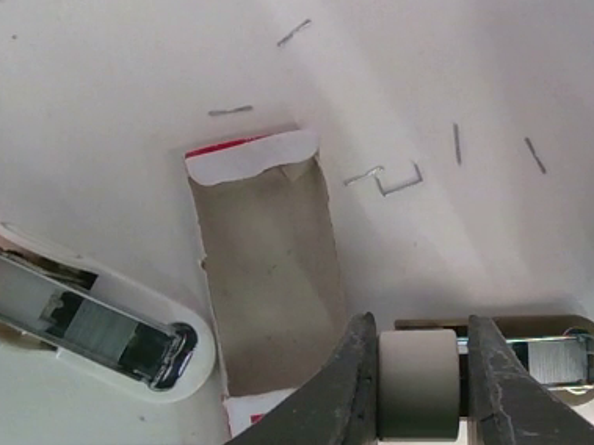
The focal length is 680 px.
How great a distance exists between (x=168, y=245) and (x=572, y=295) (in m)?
0.121

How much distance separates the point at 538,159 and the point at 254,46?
0.092 meters

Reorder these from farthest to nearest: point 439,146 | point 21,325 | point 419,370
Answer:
point 439,146, point 21,325, point 419,370

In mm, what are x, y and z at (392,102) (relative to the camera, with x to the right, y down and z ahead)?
(29, -36, 205)

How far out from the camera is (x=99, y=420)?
0.653 feet

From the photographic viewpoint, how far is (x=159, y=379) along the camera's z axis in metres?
0.188

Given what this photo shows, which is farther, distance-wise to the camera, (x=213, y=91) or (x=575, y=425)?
(x=213, y=91)

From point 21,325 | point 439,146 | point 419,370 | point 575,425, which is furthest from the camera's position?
point 439,146

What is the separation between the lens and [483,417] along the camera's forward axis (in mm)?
100

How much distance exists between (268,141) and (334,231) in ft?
0.106

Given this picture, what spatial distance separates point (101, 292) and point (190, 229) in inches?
1.14

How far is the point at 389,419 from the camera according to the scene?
123mm

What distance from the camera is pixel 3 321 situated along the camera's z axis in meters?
0.182

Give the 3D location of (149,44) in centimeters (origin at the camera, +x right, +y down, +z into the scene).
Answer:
(-4.1, -5.1, 21.0)

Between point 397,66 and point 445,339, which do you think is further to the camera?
point 397,66

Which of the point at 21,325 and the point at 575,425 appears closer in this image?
the point at 575,425

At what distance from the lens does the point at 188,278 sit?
20.2 centimetres

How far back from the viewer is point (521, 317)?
0.194 metres

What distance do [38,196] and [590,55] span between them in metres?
0.169

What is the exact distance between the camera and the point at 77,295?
0.604ft

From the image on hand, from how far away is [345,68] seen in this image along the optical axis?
0.207m

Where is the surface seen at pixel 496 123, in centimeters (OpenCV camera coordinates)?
(6.1, -3.1, 20.3)

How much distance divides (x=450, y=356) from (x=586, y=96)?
0.120m
